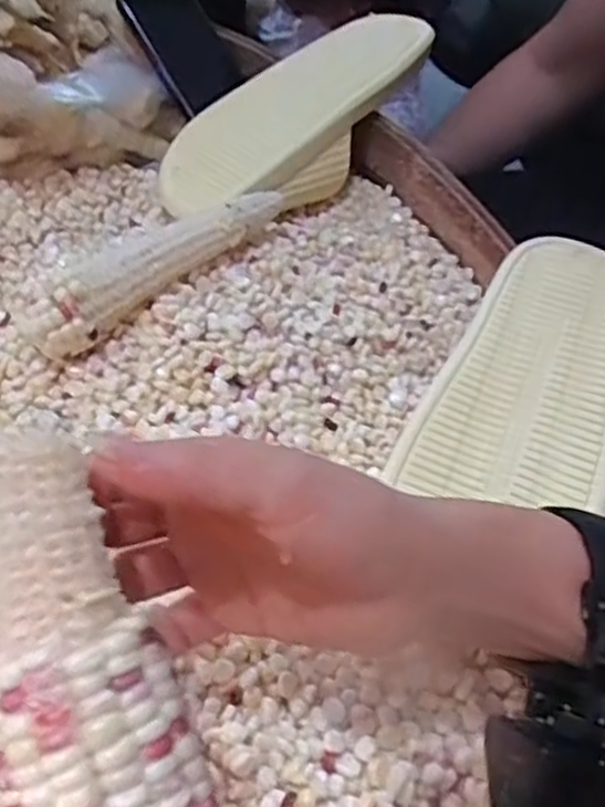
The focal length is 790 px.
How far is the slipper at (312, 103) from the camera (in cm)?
61.0
